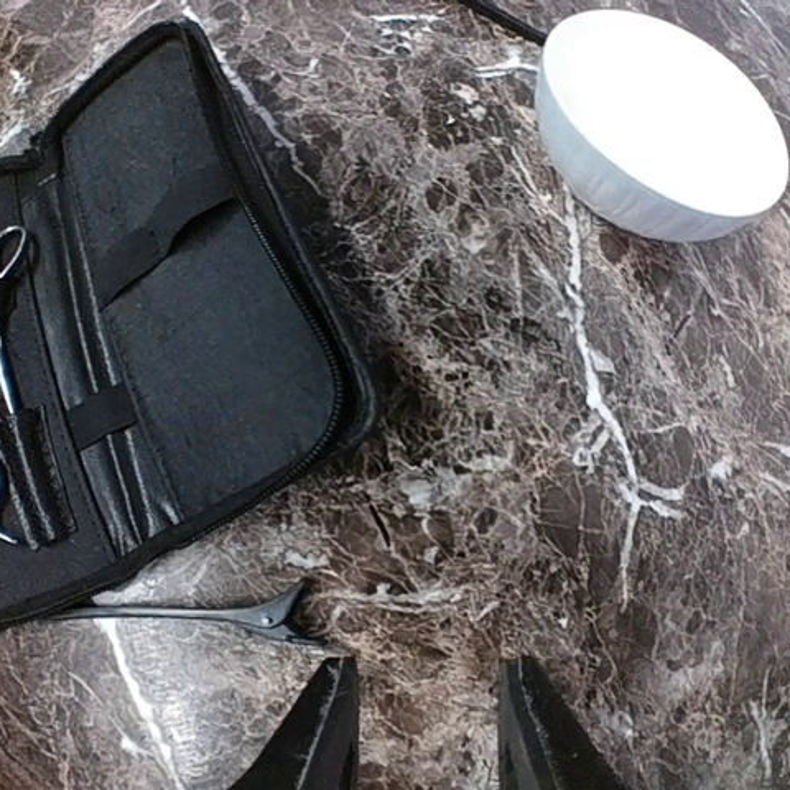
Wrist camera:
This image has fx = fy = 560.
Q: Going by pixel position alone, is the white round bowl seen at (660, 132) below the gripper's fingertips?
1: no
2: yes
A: 1
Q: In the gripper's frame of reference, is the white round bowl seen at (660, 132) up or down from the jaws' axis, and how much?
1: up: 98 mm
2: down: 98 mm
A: 1
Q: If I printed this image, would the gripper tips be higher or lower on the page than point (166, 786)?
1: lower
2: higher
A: 2
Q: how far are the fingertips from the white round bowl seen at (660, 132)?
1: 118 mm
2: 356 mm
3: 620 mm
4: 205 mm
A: 4
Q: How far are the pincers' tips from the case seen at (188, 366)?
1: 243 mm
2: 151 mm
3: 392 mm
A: 2
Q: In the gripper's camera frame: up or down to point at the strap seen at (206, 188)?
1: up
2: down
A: 1
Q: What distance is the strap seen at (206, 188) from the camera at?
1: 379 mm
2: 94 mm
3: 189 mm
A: 3
